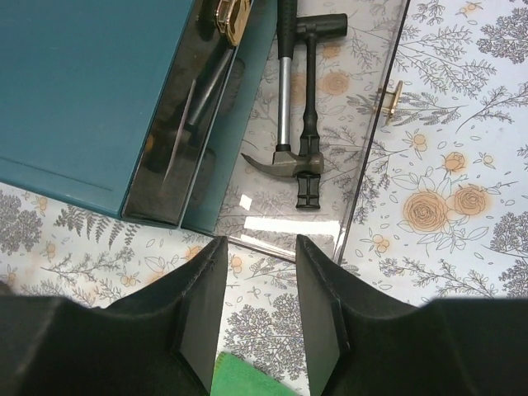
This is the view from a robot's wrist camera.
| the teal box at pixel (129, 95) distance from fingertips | 130 mm. |
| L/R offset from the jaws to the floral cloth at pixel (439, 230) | Right: 165 mm. |
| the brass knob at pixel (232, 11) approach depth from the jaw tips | 171 mm. |
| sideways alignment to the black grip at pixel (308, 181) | Right: 44 mm. |
